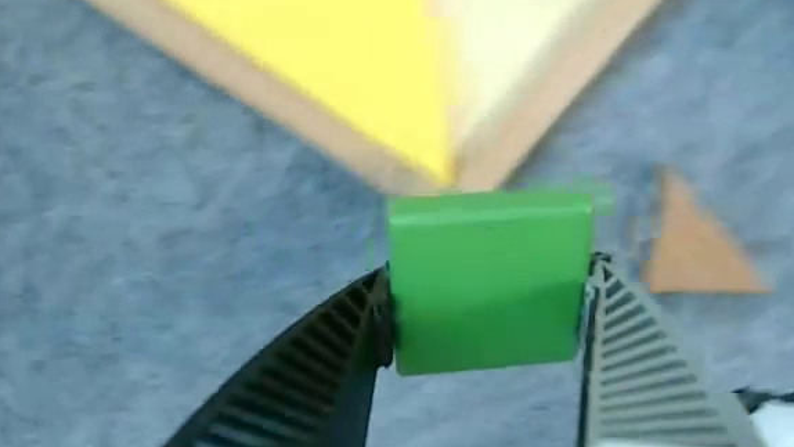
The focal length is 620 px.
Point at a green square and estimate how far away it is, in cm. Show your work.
Position in the image: (487, 266)
Edge pixels: (392, 287), (585, 274)
Size in the image = sqrt((585 - 392)^2 + (287 - 274)^2) = 193 px
True size ≈ 3.6 cm
Depth = focal length * true size / size in the image = 620 * 3.6 / 193 = 11.6 cm
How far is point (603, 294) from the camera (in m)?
0.11
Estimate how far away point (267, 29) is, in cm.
13.2
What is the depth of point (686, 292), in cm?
17.0
